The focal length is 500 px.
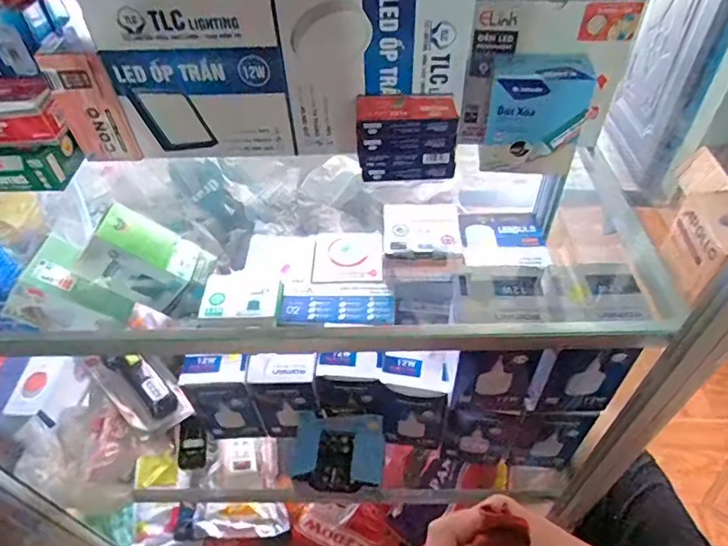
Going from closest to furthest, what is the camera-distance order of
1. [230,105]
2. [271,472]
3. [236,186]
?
[230,105], [271,472], [236,186]

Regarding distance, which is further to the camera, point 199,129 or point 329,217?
point 329,217

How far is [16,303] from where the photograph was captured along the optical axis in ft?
2.398

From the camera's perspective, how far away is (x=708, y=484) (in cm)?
104.7

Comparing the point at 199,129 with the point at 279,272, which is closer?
the point at 199,129

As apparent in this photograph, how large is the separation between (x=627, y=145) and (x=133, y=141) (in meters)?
1.827

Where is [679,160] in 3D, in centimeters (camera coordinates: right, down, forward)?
(103.4, -36.8, 163.0)

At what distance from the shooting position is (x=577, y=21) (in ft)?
1.556

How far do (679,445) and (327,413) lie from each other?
0.887m

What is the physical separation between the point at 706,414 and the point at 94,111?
1339 mm

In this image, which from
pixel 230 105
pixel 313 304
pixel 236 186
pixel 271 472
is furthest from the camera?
pixel 236 186

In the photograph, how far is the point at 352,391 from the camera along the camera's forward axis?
647 millimetres

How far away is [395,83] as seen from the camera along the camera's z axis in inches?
20.26

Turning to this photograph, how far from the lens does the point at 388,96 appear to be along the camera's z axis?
51.8cm

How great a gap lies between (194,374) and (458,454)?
0.367 m

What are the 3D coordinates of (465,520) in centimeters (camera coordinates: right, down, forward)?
(6.7, 16.4, 32.9)

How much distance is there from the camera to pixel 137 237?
2.437 feet

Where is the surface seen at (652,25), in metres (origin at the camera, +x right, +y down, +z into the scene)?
(0.914, -0.785, 1.582)

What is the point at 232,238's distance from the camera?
54.71 inches

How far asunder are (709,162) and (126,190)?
170.1 centimetres

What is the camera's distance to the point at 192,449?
0.690m

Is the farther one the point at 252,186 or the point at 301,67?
the point at 252,186

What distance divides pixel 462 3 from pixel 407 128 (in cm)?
12.0
